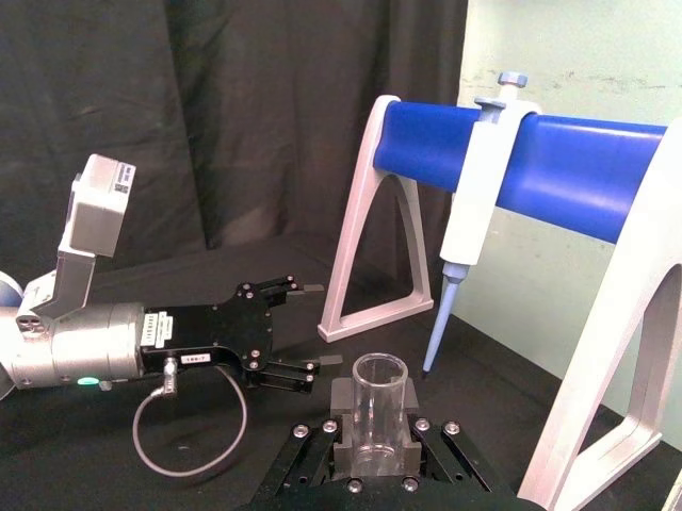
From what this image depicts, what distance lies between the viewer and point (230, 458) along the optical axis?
1.160 ft

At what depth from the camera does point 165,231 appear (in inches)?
27.46

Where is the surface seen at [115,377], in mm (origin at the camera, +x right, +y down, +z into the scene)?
(-162, 88, 301)

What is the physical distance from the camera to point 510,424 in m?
0.392

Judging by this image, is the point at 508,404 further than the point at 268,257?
No

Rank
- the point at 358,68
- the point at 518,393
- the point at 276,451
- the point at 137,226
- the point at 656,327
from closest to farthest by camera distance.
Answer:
the point at 656,327, the point at 276,451, the point at 518,393, the point at 137,226, the point at 358,68

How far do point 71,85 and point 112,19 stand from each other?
10.4cm

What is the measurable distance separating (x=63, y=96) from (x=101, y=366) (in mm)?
449

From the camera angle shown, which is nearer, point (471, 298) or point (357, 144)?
point (357, 144)

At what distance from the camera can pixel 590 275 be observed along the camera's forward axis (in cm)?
69.0

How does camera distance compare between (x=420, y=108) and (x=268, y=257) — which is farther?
(x=268, y=257)

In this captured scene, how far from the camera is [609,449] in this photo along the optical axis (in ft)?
1.130

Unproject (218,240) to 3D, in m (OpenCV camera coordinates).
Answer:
(-0.219, -0.030, 0.758)

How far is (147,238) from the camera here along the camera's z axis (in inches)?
27.08

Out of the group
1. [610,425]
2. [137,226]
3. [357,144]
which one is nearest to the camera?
[610,425]

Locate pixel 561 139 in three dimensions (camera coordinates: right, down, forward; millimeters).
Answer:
(145, -77, 274)

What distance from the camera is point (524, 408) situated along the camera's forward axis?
1.348 feet

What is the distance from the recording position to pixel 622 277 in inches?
9.23

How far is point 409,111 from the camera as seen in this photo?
1.307 ft

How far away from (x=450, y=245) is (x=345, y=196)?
1.745ft

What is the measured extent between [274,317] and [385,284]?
181 millimetres

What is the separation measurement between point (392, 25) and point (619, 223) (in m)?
0.614

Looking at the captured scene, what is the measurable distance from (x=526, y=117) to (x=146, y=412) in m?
0.414
